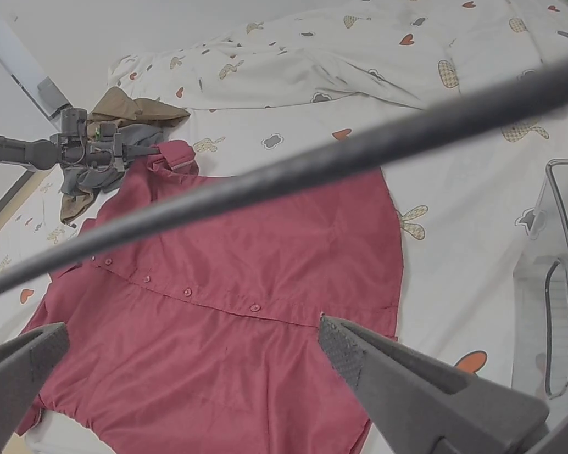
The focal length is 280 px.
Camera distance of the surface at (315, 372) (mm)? The surface at (315, 372) sits about 292 millimeters away.
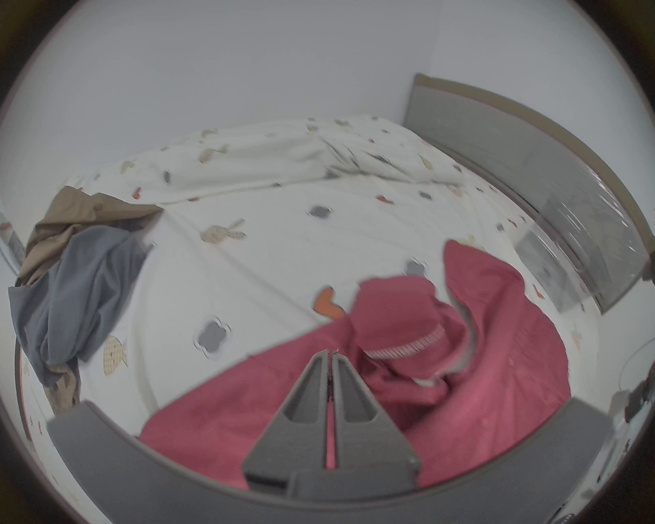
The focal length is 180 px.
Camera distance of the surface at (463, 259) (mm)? The surface at (463, 259) sits about 248 millimeters away.
